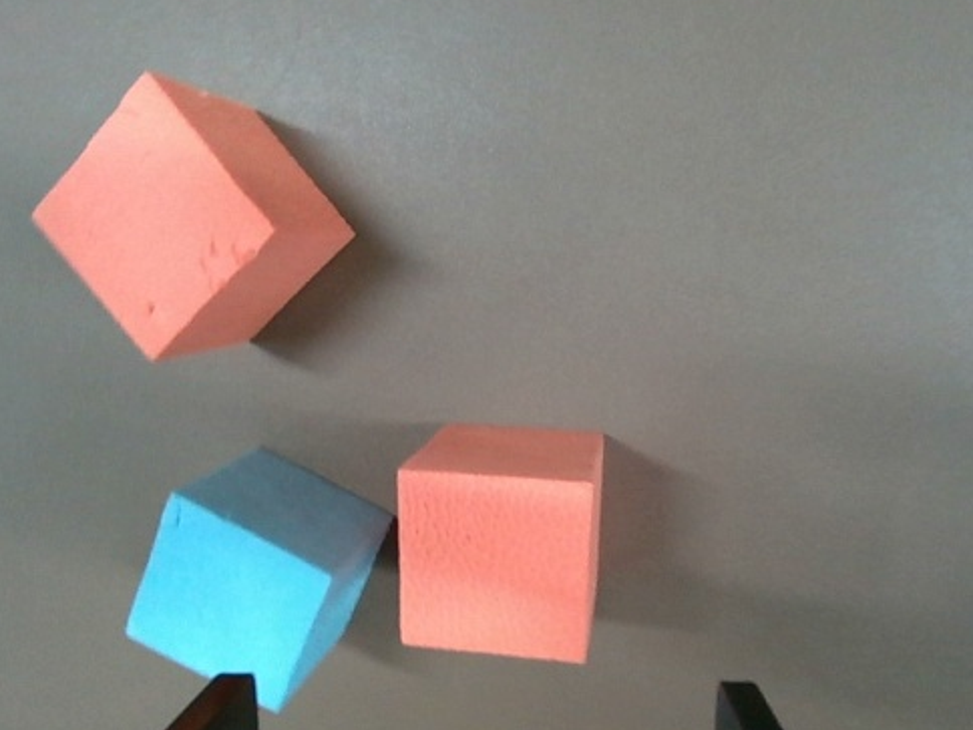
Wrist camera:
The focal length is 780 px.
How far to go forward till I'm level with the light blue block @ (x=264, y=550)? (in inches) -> Approximately 3.6 inches.
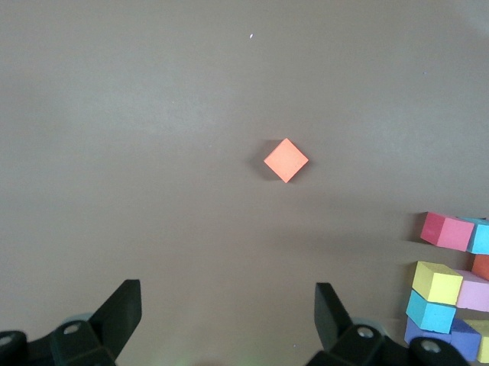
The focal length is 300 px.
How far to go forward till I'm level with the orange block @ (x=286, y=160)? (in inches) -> Approximately 16.2 inches.
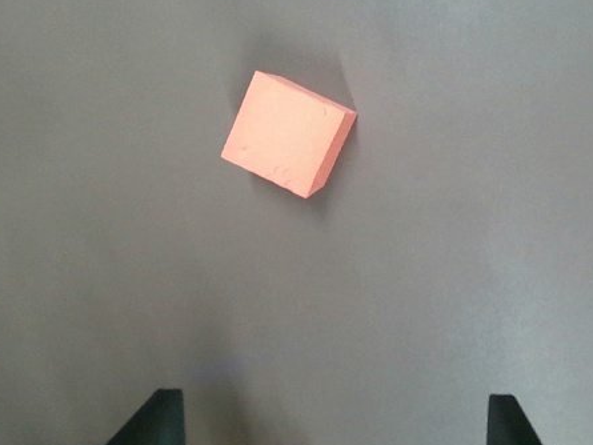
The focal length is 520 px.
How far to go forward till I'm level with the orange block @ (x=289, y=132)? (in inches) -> Approximately 6.6 inches.
